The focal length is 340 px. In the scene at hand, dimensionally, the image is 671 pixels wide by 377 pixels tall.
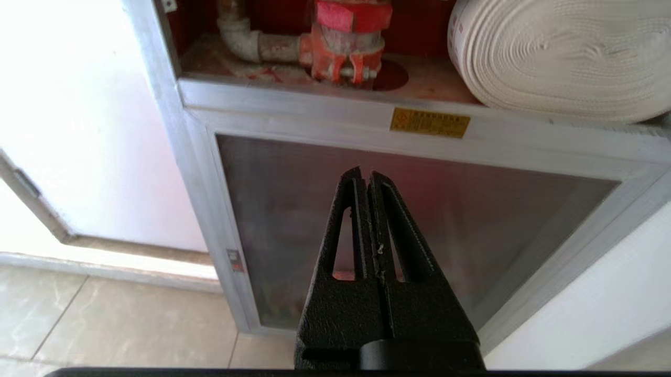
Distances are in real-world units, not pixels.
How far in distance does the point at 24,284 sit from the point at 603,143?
66.45 inches

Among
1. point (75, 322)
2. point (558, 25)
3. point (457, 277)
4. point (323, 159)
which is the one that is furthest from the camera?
point (75, 322)

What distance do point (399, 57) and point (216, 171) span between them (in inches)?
12.97

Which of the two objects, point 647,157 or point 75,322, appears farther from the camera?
point 75,322

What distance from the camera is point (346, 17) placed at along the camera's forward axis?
0.383 m

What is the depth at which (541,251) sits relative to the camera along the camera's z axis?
0.576m

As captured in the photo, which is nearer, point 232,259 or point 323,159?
point 323,159

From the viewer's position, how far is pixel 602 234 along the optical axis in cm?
52.4

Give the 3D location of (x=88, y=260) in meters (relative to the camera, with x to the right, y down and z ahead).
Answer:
(-0.875, 0.248, 1.189)

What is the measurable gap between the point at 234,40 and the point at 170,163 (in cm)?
50.1

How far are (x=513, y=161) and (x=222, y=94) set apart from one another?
1.245ft

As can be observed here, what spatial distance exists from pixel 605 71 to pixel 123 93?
32.20 inches

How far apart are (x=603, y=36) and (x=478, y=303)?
1.794ft

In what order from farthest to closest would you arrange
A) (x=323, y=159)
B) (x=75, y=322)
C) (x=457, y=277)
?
(x=75, y=322), (x=457, y=277), (x=323, y=159)

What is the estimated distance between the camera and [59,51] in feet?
2.132

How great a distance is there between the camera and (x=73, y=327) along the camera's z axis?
3.684 feet

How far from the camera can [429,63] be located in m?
0.510

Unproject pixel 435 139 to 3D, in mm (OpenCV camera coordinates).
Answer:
(122, -64, 430)

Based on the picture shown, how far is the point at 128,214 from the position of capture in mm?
1018

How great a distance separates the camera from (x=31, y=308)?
115.4 centimetres

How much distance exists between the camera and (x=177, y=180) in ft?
2.903

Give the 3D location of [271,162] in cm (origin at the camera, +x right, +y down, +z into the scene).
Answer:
(-9.6, -4.0, 49.6)
